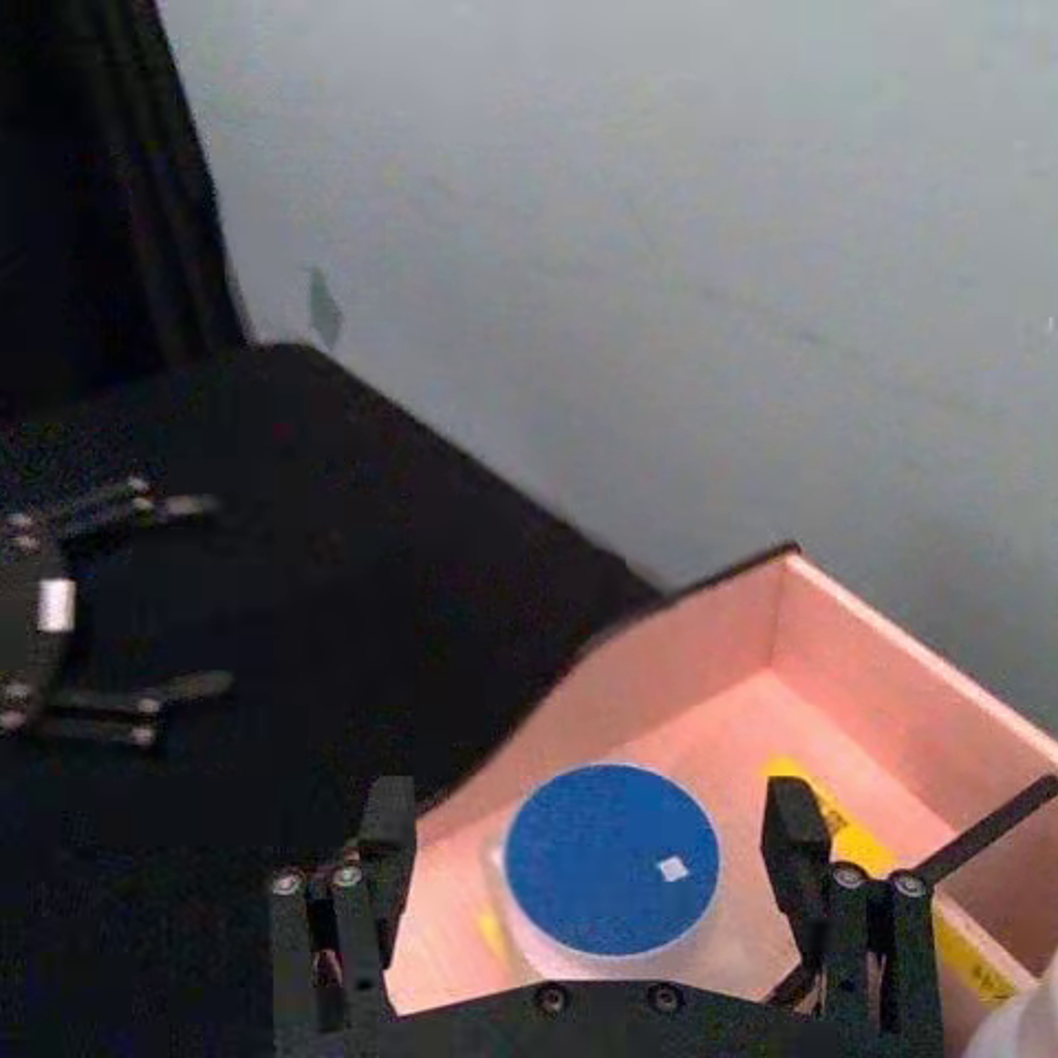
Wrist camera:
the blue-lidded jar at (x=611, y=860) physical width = 5.1 cm
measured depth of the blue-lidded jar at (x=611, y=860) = 20.5 cm
